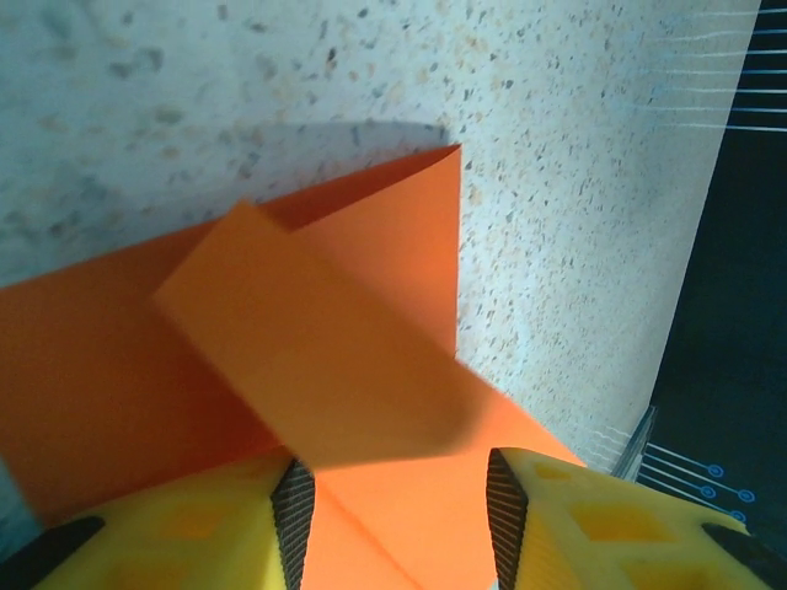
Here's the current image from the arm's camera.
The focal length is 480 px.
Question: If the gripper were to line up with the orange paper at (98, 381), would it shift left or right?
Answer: left

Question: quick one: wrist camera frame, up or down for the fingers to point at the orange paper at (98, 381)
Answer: up

